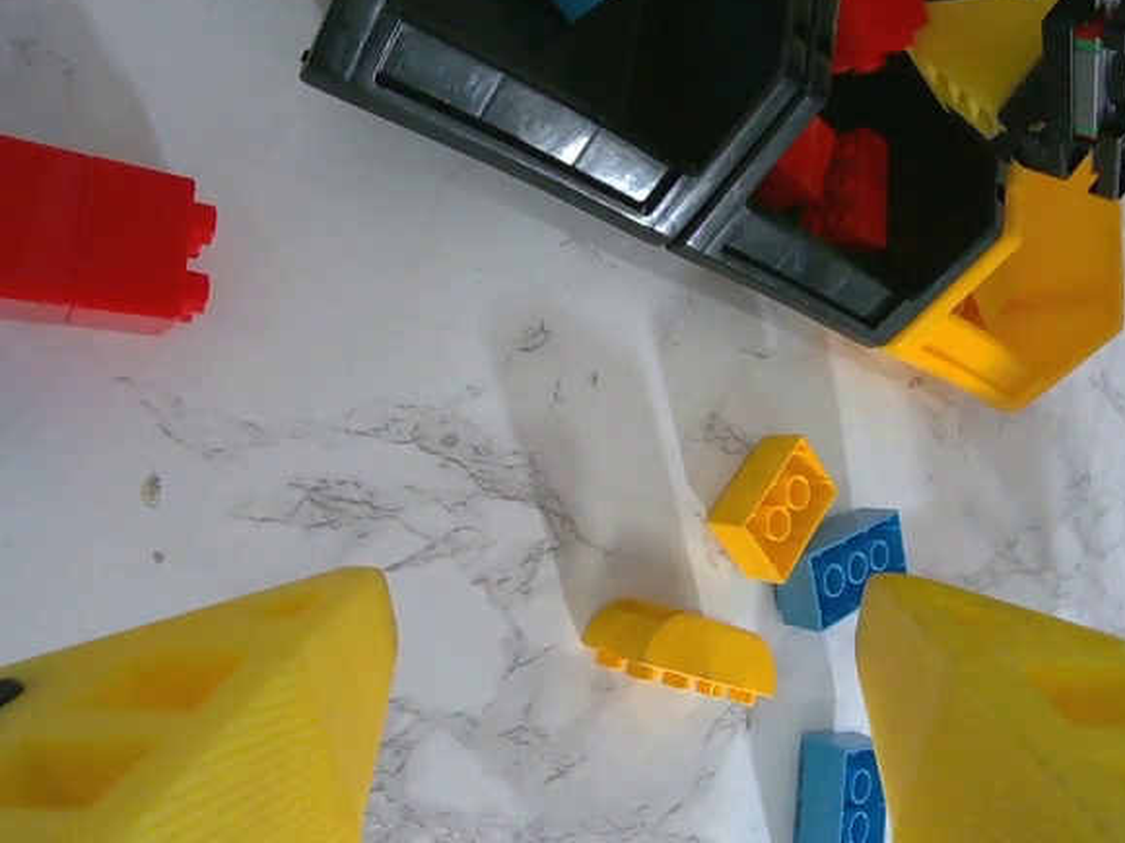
Toward the blue brick located at (840, 809), the angled blue lego located at (857, 542) must move in the image in this vertical direction: down.
Going from the blue brick located at (840, 809) to the yellow lego located at (766, 517) in camera left/right, up/down and forward/back terms: 3 centimeters to the left, 12 centimeters up and 1 centimeter back.
